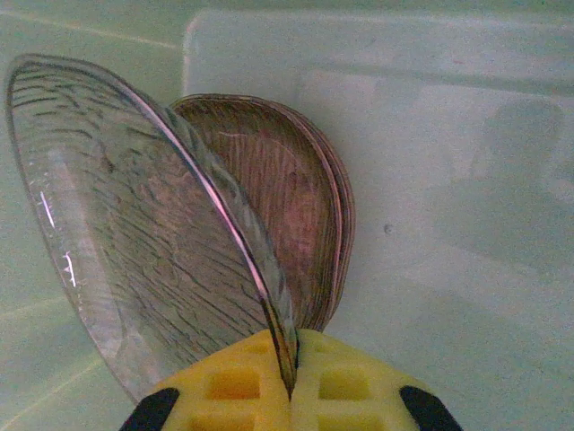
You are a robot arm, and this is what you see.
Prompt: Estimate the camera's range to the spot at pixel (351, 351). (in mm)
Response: 78mm

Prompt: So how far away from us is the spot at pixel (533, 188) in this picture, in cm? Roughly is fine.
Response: 15cm

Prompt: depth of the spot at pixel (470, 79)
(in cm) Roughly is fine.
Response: 15cm

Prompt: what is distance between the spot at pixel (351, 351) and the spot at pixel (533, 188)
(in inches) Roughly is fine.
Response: 5in

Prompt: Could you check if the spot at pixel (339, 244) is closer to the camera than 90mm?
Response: No

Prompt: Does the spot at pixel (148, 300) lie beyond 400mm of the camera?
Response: No

